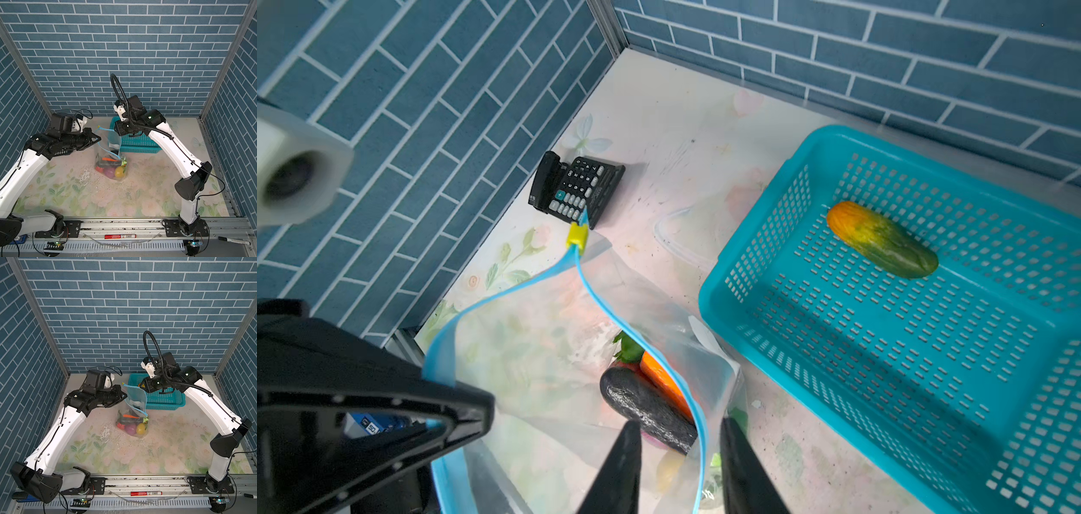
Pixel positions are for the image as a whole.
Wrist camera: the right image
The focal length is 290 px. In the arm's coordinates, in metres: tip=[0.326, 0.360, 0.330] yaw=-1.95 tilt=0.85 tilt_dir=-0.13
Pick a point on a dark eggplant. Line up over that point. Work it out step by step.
Dark eggplant: at (644, 409)
Spot straight below the gripper: (737, 394)
Offset right in the picture ≈ -0.093 m
Offset up in the picture ≈ -0.012 m
Picture right, in the arm's axes = (cos(yaw), sin(yaw)) = (cos(-1.95), sin(-1.95)) = (-0.370, -0.929)
Picture up, in the arm's axes = (-sin(yaw), cos(yaw)) = (0.929, -0.370)
Move = offset right × picture right + offset up × picture up = -0.093 × (-0.370, -0.929) + (-0.012) × (0.929, -0.370) = (0.023, 0.091) m
Goal = tip + move = (0.326, 0.360) + (0.023, 0.091) = (0.349, 0.451) m
Length of the move = √(0.023² + 0.091²) = 0.094 m
Lined up before the move (within 0.02 m)? 0.094 ≥ 0.02, so no
